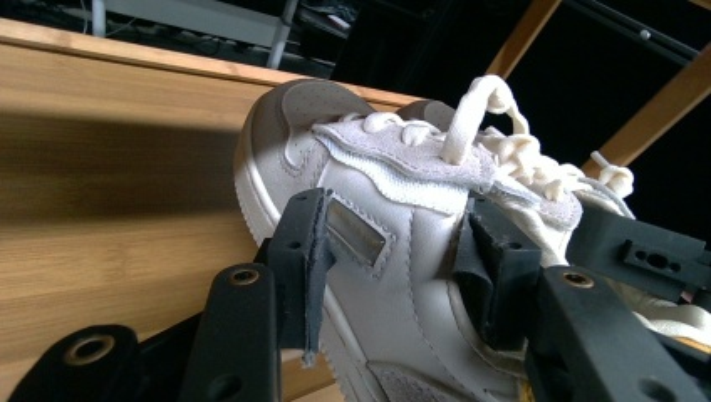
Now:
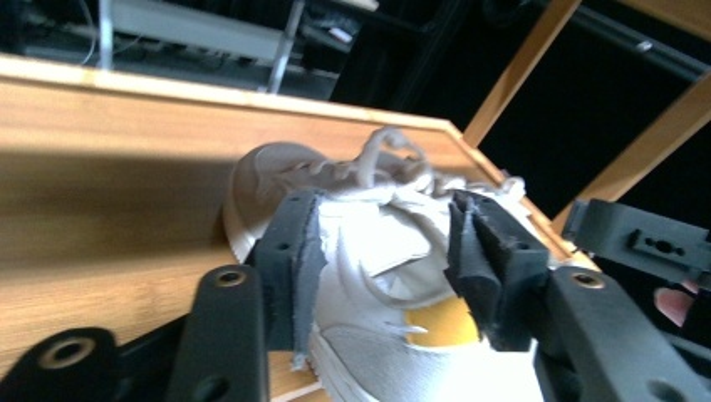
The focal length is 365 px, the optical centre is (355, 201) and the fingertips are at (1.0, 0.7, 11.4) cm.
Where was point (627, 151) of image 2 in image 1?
[627, 127]
